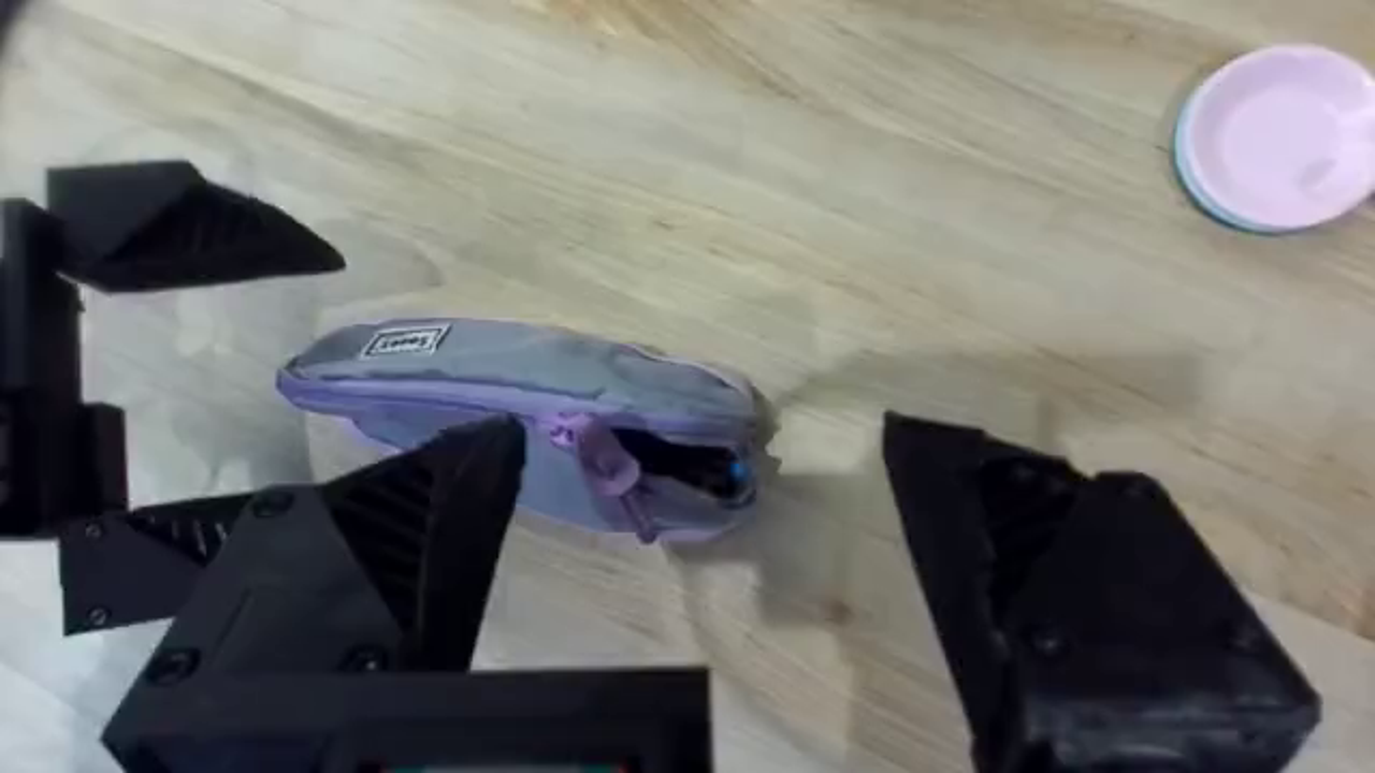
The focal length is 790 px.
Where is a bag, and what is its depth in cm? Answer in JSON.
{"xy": [516, 398], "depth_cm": 30.0}
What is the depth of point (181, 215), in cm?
31.3
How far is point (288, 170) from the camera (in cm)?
44.2
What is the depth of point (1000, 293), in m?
0.366
